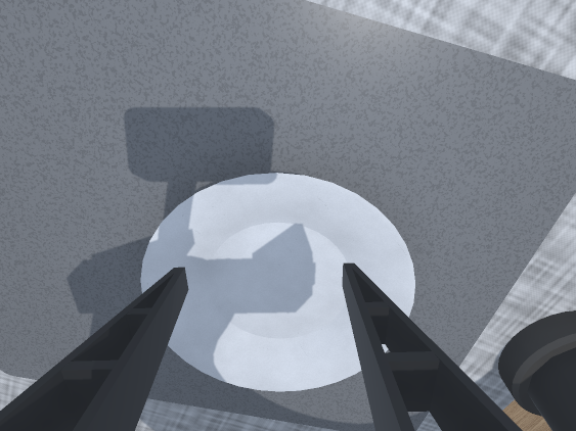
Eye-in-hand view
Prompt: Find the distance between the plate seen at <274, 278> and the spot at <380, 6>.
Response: 16.3 cm

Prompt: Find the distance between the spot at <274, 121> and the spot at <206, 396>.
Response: 23.2 cm

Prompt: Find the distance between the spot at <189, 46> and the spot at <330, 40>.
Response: 6.9 cm

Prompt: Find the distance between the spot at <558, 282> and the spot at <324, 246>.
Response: 16.1 cm

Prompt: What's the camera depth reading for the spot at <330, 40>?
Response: 15.9 cm

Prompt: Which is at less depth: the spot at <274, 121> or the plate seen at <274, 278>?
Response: The spot at <274, 121>

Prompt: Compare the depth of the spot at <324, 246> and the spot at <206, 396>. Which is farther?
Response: The spot at <206, 396>

